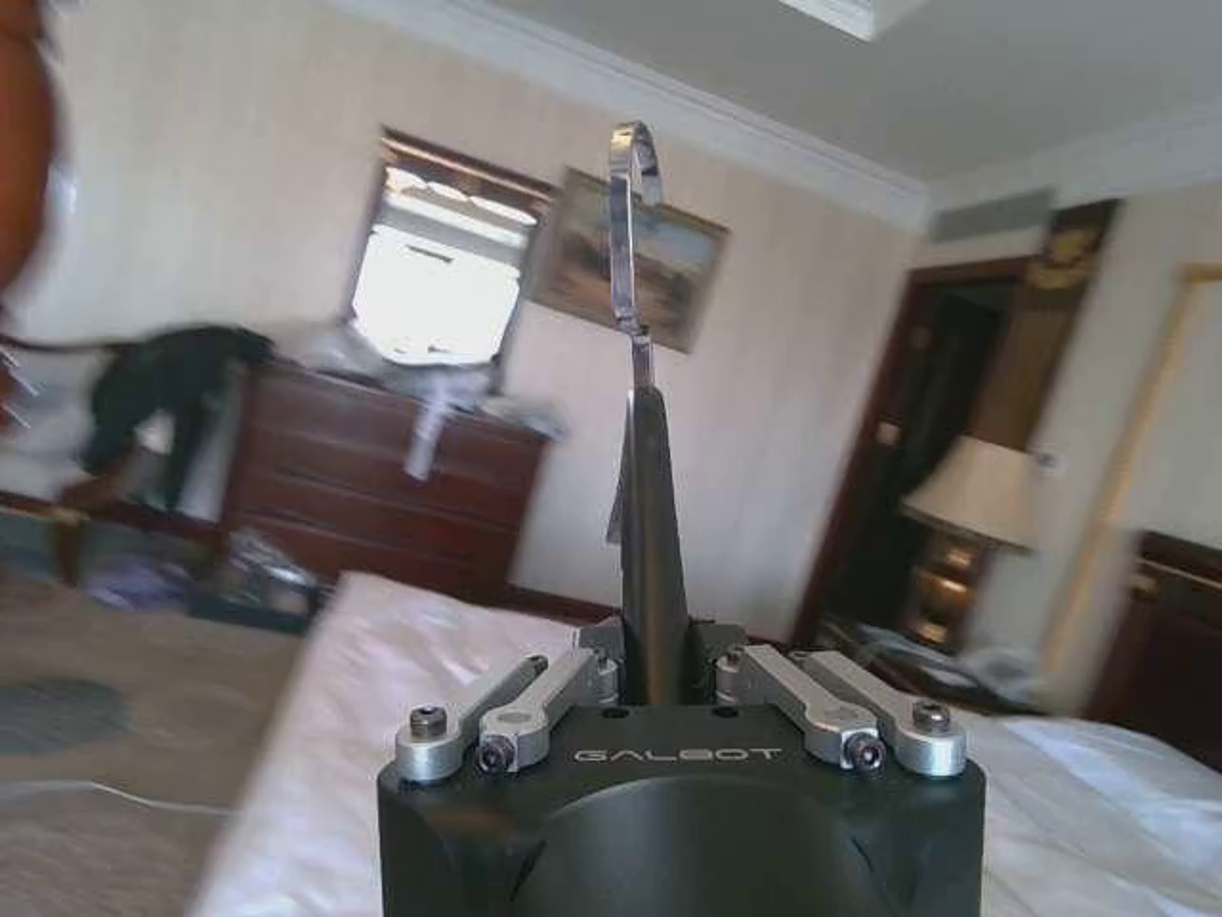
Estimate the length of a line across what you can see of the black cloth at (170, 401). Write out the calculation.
Physical size ≈ 37.5 cm
Endpoints: (109, 363), (208, 424)
Size in pixels = sqrt((208 - 109)^2 + (424 - 363)^2) = 116 px
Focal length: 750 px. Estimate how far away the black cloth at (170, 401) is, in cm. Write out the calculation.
Distance from the camera = focal length * physical size / size in pixels = 750 * 37.5 / 116 = 242.5 cm
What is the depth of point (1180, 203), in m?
2.402
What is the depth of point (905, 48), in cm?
255.3
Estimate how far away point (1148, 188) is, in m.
2.533
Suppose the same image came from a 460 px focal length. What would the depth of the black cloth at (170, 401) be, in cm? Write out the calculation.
Distance from the camera = focal length * physical size / size in pixels = 460 * 37.5 / 116 = 148.7 cm
